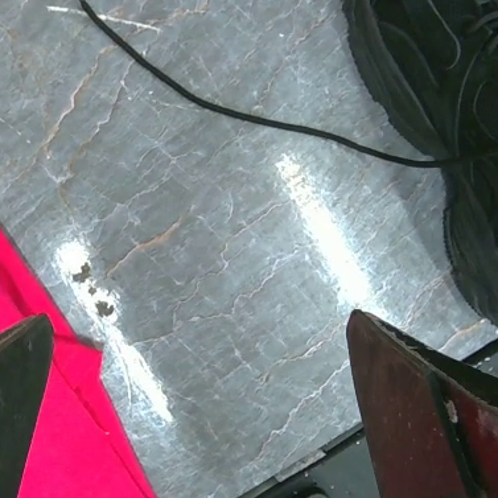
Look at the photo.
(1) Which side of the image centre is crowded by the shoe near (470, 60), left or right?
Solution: right
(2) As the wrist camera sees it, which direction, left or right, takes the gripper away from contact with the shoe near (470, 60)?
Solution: left
